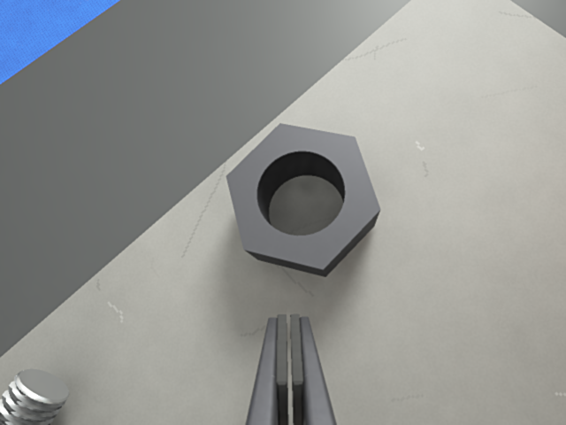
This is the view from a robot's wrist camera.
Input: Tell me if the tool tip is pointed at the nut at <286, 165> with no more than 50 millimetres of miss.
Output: Yep
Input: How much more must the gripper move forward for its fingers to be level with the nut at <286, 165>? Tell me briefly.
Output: Looks like 32 millimetres.
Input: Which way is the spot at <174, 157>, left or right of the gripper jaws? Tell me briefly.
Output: It's left for the spot at <174, 157>.
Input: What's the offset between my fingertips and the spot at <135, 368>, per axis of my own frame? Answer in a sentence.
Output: Shift 47 millimetres to the left, 22 millimetres down and 9 millimetres forward.
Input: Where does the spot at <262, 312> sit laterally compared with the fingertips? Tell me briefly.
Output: It's 8 millimetres to the left.
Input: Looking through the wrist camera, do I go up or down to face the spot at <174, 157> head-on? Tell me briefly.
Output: I'd say up.
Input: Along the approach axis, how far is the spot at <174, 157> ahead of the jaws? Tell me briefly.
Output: Something like 55 millimetres.
